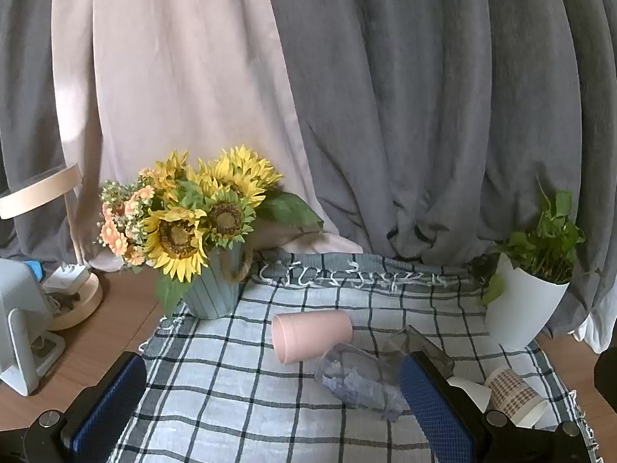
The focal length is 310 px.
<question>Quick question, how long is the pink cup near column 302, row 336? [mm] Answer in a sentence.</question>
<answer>Along its longest axis, the pink cup near column 302, row 336 measures 119 mm.</answer>
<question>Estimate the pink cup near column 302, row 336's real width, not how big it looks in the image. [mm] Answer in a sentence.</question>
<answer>Side to side, the width of the pink cup near column 302, row 336 is about 64 mm.</answer>
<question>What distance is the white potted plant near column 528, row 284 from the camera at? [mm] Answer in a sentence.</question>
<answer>The z-distance from the camera to the white potted plant near column 528, row 284 is 341 mm.</answer>
